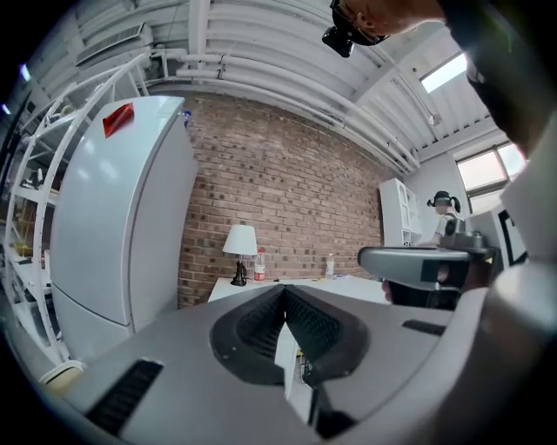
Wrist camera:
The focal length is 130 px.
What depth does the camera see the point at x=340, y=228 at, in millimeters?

The camera is 1238 millimeters from the point at x=340, y=228.

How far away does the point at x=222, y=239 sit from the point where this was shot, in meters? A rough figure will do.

0.87 meters.

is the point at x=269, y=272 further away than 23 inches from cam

yes

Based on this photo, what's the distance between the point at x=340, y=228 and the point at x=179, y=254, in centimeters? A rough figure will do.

Roughly 138 centimeters in a straight line.

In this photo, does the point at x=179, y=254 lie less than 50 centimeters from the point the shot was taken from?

no

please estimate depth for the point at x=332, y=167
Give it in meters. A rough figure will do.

It's roughly 1.34 meters from the lens.

